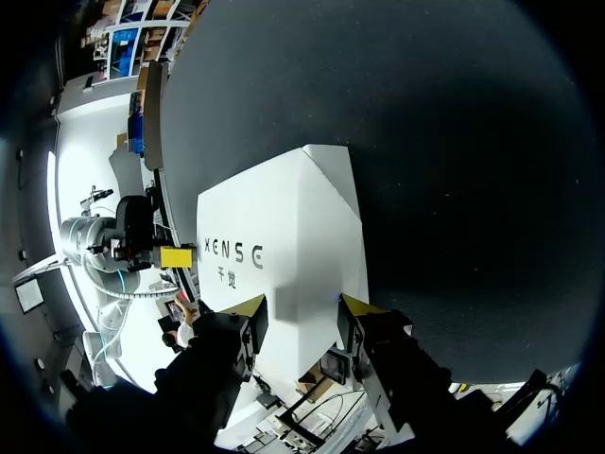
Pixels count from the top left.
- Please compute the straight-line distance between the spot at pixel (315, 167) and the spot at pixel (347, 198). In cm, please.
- 2.8 centimetres
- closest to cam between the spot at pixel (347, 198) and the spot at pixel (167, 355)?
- the spot at pixel (347, 198)
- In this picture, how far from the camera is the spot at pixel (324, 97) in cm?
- 12.3 centimetres
